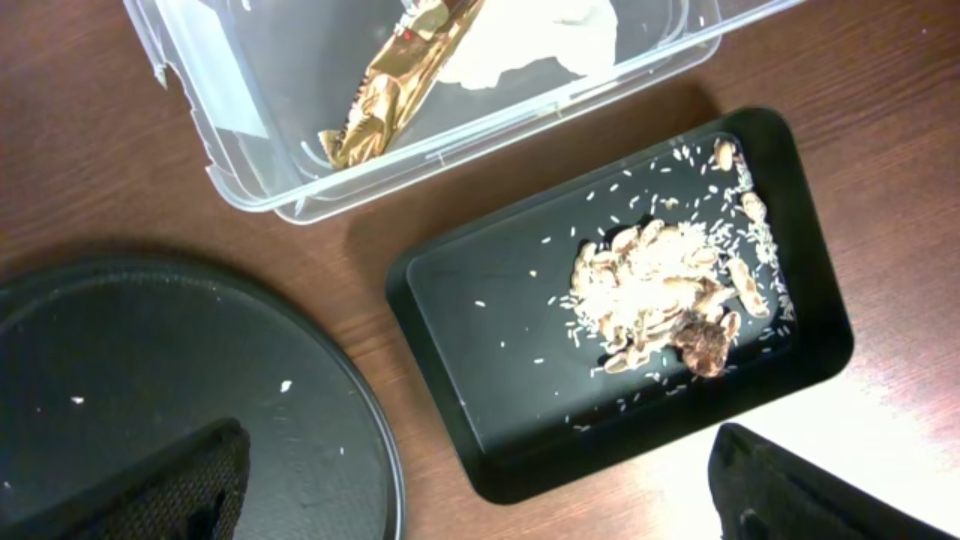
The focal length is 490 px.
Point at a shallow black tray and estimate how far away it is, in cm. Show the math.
Position in the image: (495, 314)
Opposite edges: (431, 390), (819, 229)
Size in the image = √((819 - 431)² + (390 - 229)²) = 420 px
Physical size ≈ 27.4 cm
Depth = focal length · physical size / size in the image = 490 · 27.4 / 420 = 32.0 cm
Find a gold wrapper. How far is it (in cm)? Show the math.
Position in the image: (393, 90)
Opposite edges: (373, 59), (425, 96)
Size in the image = √((425 - 373)² + (96 - 59)²) = 64 px
Physical size ≈ 3.7 cm
Depth = focal length · physical size / size in the image = 490 · 3.7 / 64 = 28.3 cm
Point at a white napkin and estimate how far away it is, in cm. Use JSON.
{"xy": [524, 36], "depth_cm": 30.3}
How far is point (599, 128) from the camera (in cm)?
33.2
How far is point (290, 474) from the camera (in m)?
0.359
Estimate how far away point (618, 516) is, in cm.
36.7
